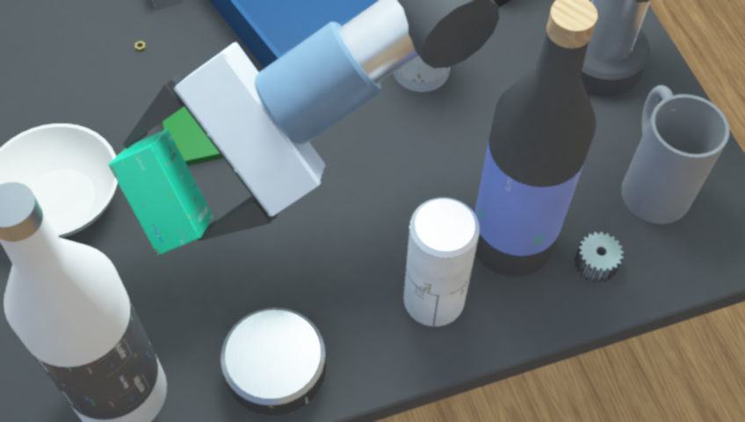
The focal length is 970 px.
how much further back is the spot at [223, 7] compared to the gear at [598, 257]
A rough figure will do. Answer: The spot at [223, 7] sits 15 centimeters further back.
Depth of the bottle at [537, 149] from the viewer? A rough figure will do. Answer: Close to 70 centimeters.
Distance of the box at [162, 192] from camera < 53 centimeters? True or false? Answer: False
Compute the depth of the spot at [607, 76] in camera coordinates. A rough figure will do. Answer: I'd estimate 94 centimeters.
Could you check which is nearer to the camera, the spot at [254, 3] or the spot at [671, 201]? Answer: That's the spot at [671, 201].
